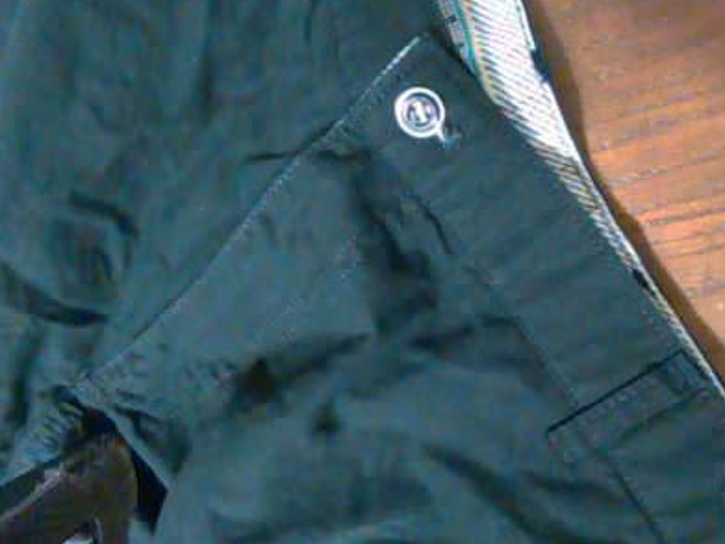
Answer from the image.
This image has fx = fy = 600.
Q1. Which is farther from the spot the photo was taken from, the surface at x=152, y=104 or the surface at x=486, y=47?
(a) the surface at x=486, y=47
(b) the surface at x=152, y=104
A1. (b) the surface at x=152, y=104

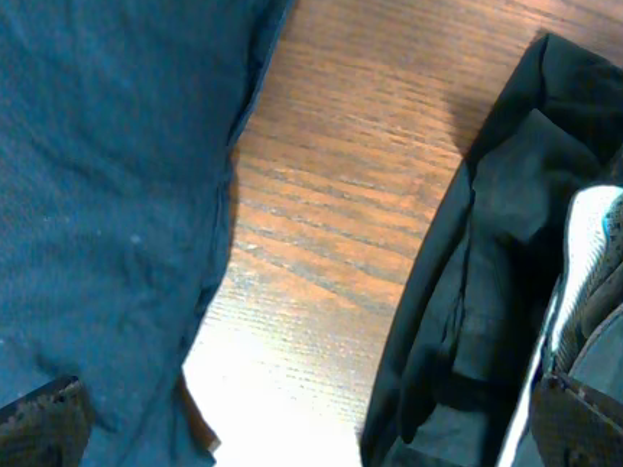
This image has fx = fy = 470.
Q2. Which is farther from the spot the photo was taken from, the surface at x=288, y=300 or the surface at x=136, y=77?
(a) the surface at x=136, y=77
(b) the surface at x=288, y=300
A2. (b) the surface at x=288, y=300

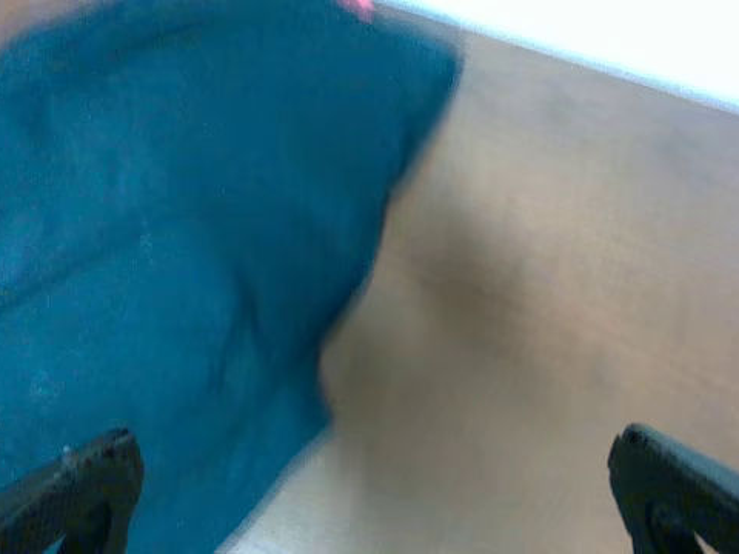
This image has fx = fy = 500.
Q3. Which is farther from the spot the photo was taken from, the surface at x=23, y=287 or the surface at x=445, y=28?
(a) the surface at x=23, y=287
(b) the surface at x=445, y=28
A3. (b) the surface at x=445, y=28

